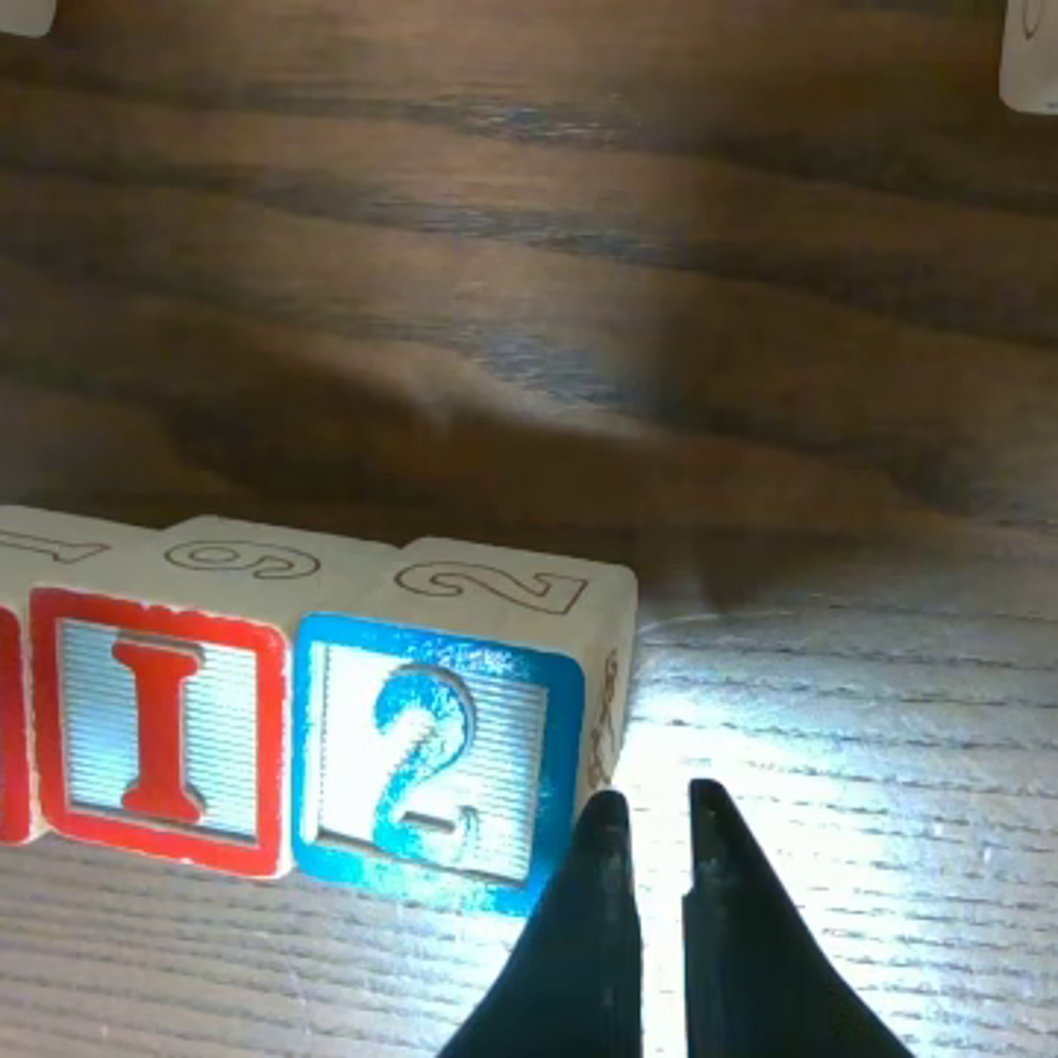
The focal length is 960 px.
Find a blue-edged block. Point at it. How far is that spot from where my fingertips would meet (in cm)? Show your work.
Where the fingertips would meet: at (629, 875), depth ≈ 9.5 cm
Blue-edged block: at (377, 662), depth ≈ 9.2 cm
Ahead = object depth - fingertip depth = 9.2 - 9.5 = -0.3 cm
Right of the fingertips ≈ -2.4 cm
Down from the fingertips ≈ -2.2 cm
Distance = √(ahead² + right² + down²) = √((-0.3)² + (-2.4)² + (-2.2)²) = 3.3 cm
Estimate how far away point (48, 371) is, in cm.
12.4
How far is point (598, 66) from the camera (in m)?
0.10
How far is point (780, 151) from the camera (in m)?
0.10
